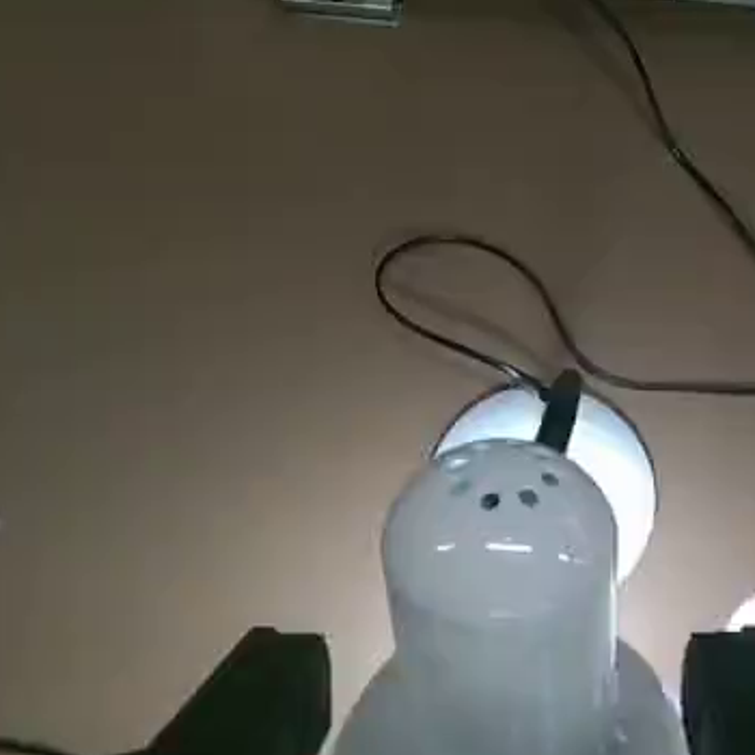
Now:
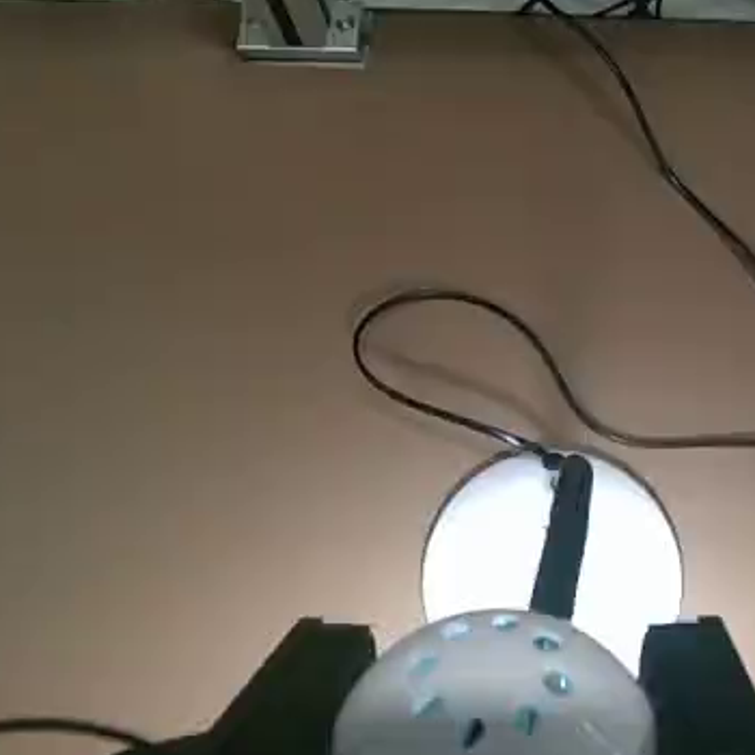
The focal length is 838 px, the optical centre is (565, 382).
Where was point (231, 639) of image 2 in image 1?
[253, 532]
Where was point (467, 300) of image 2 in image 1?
[480, 247]
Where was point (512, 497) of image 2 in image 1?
[510, 423]
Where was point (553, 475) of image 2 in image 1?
[546, 405]
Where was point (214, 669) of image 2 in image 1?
[237, 557]
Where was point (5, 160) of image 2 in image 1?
[62, 89]
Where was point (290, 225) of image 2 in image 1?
[322, 167]
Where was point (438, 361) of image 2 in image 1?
[451, 299]
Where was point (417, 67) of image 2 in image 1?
[446, 29]
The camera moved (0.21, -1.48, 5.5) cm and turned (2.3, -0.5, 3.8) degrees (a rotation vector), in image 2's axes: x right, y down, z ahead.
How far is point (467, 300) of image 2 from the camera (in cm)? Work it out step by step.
In image 1: (480, 247)
Lens distortion: small
Corrected for the turn = (480, 247) rotated by (-2.3, 0.5, -3.8) degrees = (480, 287)
Parallax in x = 480 − 467 = 13 px
Pixels from centre = 480 − 565 = -85 px
Depth = (focal length × move right − pixels from centre × move ahead) / parallax = (838 × 0.21 − (-85) × 5.5) / 13 = (175.98 − (-467.5)) / 13 = 643.48 / 13 = 49.5 cm
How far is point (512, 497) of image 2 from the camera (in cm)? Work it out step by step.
In image 1: (510, 423)
Lens distortion: small
Corrected for the turn = (510, 423) rotated by (-2.3, 0.5, -3.8) degrees = (521, 460)
Parallax in y = 460 − 497 = -37 px
Pixels from centre = 460 − 382 = 78 px
Depth = (focal length × move down − pixels from centre × move ahead) / parallax = (838 × (-1.48) − 78 × 5.5) / (-37) = (-1240.24 − 429) / (-37) = -1669.24 / (-37) = 45.1 cm
